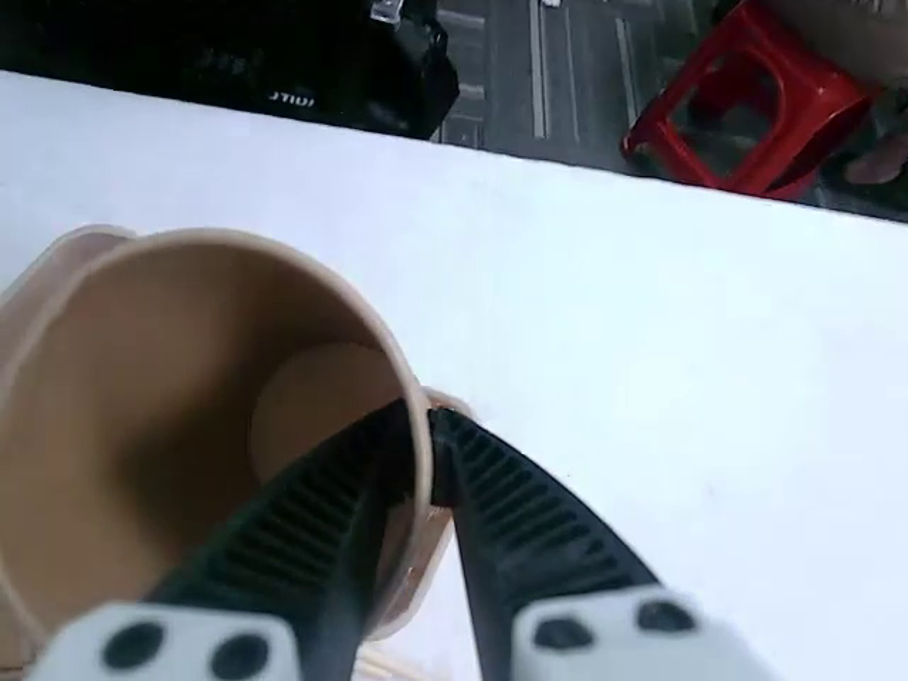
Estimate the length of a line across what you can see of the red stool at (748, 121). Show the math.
Actual span ≈ 33.9 cm
Endpoints: (680, 69), (814, 171)
Span in the image = √((814 − 680)² + (171 − 69)²) = 168 px
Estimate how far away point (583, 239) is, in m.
0.437
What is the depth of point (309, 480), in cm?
10.8
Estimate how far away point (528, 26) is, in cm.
145.3
